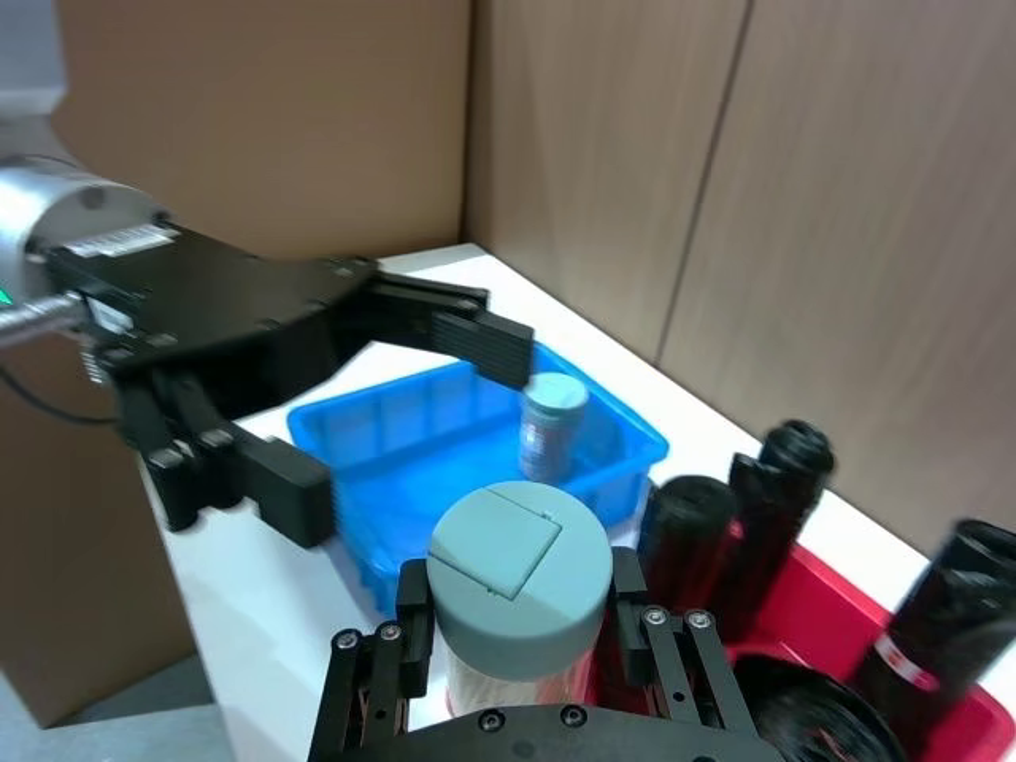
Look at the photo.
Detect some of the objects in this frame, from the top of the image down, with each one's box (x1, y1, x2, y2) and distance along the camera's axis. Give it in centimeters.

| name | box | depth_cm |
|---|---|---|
| blue plastic basket | [287, 344, 668, 616] | 53.1 |
| small bottle with teal cap | [521, 373, 589, 484] | 47.7 |
| dark bottle with black cap | [708, 421, 835, 643] | 34.3 |
| dark bottle with black cap | [638, 476, 737, 613] | 28.1 |
| small bottle with teal cap | [427, 481, 613, 716] | 12.9 |
| dark bottle with black cap | [851, 519, 1016, 759] | 28.1 |
| red plastic basket | [733, 546, 1016, 762] | 39.1 |

